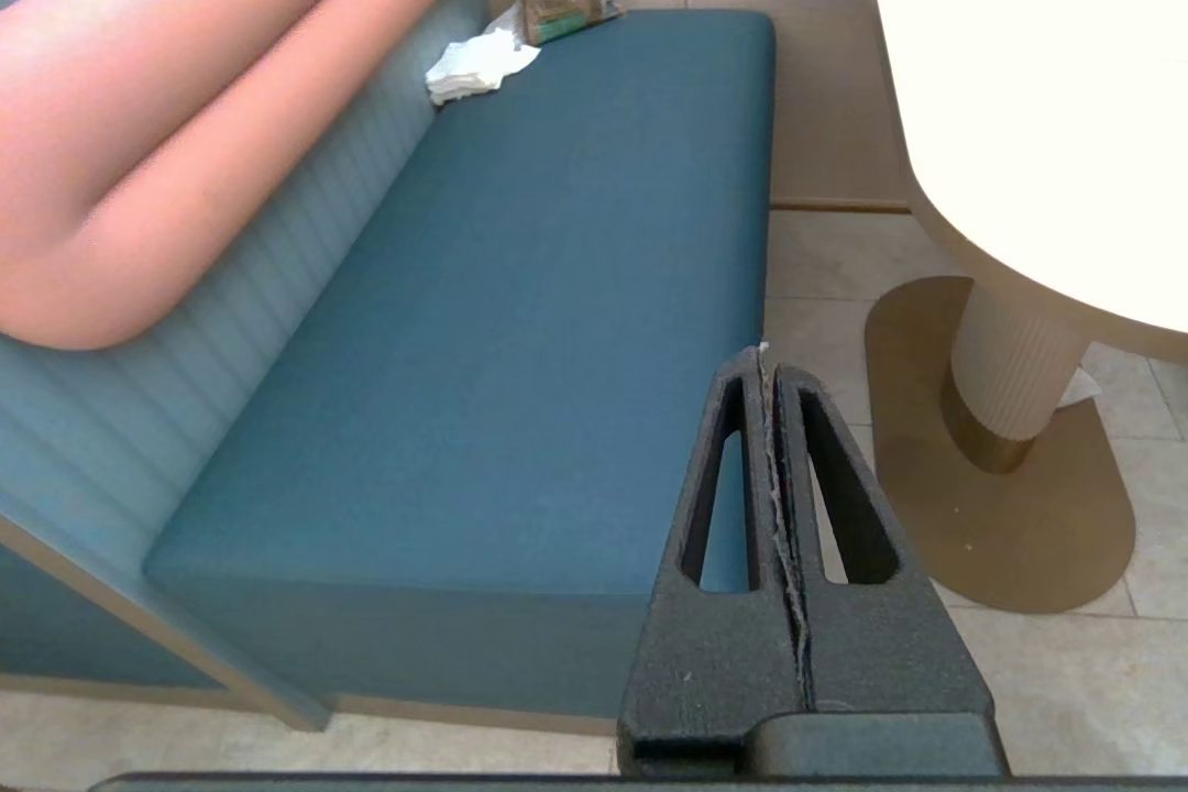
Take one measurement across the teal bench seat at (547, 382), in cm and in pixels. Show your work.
Physical size ~ 118.9 cm
Endpoints: (341, 693), (773, 41)
Size in the image = sqrt((773 - 341)**2 + (693 - 41)**2) = 782 px
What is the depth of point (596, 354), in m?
0.731
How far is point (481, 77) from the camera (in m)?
1.153
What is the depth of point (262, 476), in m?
0.646
